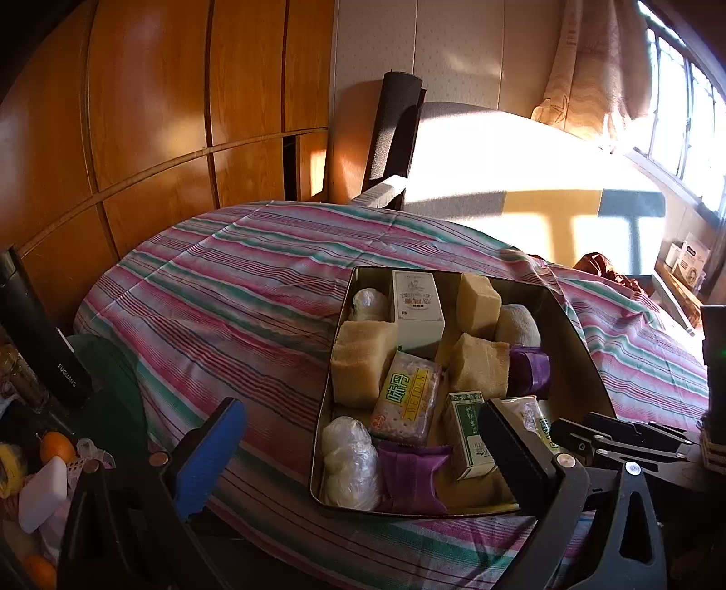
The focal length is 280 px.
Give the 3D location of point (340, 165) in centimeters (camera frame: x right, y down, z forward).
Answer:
(-10.4, -79.0, 130.1)

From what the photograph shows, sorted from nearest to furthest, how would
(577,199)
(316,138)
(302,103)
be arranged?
(577,199) < (302,103) < (316,138)

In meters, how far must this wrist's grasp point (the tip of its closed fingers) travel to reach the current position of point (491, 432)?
0.064

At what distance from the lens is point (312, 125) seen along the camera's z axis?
3.455ft

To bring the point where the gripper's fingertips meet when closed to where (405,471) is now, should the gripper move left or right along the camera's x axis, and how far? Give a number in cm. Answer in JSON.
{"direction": "right", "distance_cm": 3.1}

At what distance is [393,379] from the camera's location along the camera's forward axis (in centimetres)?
24.6

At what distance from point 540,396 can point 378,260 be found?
12.51 inches

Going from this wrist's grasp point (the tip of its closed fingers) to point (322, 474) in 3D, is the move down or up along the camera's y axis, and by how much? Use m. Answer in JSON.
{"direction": "down", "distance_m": 0.080}

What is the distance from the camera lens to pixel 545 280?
415 millimetres

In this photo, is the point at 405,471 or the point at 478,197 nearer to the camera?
the point at 405,471

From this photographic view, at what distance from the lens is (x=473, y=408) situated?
0.210 m

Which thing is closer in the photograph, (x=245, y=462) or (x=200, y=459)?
(x=200, y=459)

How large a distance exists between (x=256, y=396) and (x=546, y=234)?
1044 mm

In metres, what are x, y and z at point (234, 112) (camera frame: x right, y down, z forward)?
(-0.409, -0.664, 0.655)

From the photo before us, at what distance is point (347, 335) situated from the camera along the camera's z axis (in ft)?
0.851

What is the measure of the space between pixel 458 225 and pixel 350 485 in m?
0.513

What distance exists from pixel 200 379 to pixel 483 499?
298mm

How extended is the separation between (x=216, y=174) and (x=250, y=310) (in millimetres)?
653

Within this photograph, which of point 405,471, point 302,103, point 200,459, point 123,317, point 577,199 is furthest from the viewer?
point 302,103

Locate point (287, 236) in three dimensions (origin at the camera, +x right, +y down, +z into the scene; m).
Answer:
(-0.142, -0.157, 0.514)

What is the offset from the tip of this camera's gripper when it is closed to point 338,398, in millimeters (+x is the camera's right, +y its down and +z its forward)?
(-20, 37, 107)

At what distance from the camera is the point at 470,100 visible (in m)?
0.865

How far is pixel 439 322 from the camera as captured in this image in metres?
0.269

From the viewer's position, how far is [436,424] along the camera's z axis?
0.780 feet

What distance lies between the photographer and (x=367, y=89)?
39.03 inches

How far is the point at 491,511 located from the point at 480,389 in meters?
0.112

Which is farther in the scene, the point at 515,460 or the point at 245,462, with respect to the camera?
the point at 245,462
